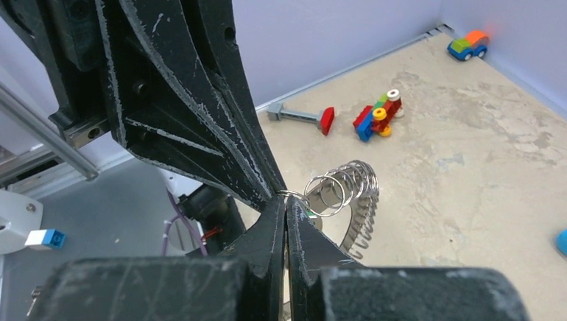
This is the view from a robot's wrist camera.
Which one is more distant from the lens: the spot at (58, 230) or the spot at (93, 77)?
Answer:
The spot at (58, 230).
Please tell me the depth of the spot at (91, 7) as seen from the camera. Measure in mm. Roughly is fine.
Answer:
108 mm.
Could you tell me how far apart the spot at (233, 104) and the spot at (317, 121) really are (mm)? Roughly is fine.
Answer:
627 mm.
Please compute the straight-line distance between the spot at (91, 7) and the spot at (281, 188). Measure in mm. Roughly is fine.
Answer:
102 mm.
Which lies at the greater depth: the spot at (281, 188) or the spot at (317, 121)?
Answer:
The spot at (317, 121).
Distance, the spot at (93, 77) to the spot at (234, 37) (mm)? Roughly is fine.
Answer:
64 mm.
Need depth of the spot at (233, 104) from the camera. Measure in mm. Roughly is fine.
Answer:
137 mm.
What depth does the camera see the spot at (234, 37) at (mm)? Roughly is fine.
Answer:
138 mm.
